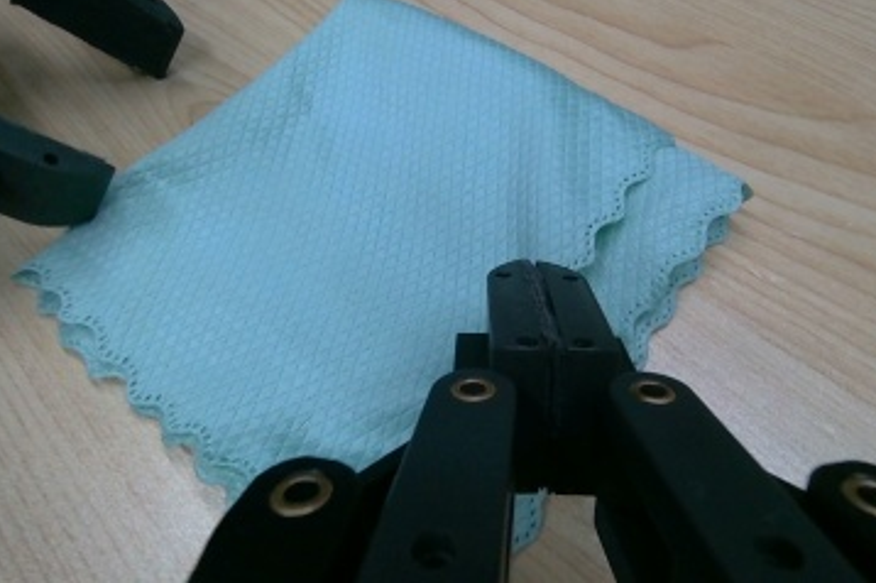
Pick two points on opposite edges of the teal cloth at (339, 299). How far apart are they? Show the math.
Real span ≈ 12.9 cm
Opposite edges: (164, 437), (598, 98)
Span in pixels = √((598 - 164)² + (437 - 98)²) = 551 px
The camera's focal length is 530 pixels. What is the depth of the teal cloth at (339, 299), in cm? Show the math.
Distance = focal length · real span / span in pixels = 530 · 12.9 / 551 = 12.4 cm
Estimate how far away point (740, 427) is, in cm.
10.8
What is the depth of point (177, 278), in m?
0.128
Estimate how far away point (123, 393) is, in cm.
11.8
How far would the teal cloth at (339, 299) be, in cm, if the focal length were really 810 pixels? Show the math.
Distance = focal length · real span / span in pixels = 810 · 12.9 / 551 = 19.0 cm
